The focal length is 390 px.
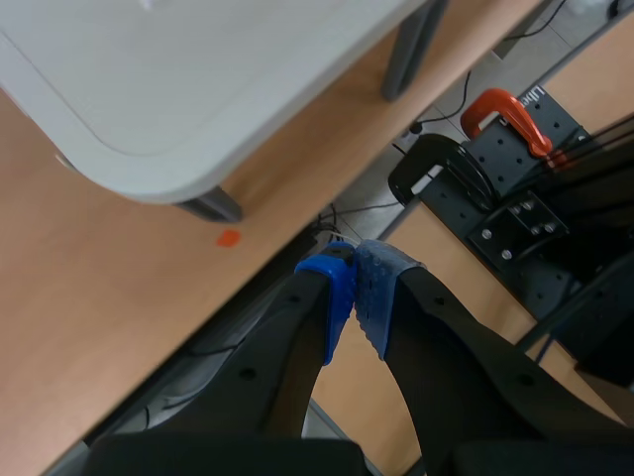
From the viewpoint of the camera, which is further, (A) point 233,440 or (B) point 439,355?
(B) point 439,355

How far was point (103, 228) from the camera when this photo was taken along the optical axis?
0.444 meters

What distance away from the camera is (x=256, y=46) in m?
0.229

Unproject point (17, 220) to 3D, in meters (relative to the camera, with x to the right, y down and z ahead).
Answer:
(-0.347, -0.029, 0.442)

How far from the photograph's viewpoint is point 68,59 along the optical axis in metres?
0.218

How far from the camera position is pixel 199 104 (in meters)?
0.225

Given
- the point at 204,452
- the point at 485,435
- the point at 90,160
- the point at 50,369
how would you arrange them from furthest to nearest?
the point at 50,369 → the point at 90,160 → the point at 485,435 → the point at 204,452

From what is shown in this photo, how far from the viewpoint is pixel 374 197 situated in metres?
1.091

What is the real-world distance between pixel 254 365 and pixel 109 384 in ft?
1.460

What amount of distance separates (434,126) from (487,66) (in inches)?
10.28

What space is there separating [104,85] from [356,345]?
1.073 ft

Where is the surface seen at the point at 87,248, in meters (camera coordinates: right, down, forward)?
(-0.266, 0.003, 0.442)

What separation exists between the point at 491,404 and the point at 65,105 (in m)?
0.248

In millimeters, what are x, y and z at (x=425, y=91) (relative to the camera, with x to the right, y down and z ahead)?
(124, -182, 458)

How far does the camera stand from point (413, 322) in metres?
0.096

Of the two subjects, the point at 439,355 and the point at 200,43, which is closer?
the point at 439,355

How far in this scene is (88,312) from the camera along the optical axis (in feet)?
1.433

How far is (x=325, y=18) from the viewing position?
0.759 feet

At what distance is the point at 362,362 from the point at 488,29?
0.421 m

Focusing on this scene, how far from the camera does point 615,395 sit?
0.375 meters

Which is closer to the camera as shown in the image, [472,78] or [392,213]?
[392,213]

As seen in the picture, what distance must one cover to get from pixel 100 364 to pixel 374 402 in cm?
30.8

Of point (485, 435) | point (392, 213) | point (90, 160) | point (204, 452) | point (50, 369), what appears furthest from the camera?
point (392, 213)
